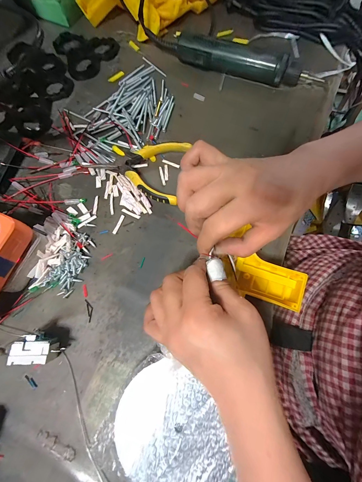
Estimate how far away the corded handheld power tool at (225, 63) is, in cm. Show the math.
Edge pixels: (150, 40), (323, 80)
True span across the line of sight ≈ 29.8 cm
Span in the image = √((323 − 150)² + (80 − 40)²) = 178 px
Focal length ≈ 210 px
Depth = focal length × true span / span in the image = 210 × 29.8 / 178 = 35.2 cm
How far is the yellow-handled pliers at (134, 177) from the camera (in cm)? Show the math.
Edge pixels: (82, 165), (192, 145)
True span across the line of sight ≈ 16.0 cm
Span in the image = √((192 − 82)² + (165 − 145)²) = 112 px
Depth = focal length × true span / span in the image = 210 × 16.0 / 112 = 30.0 cm
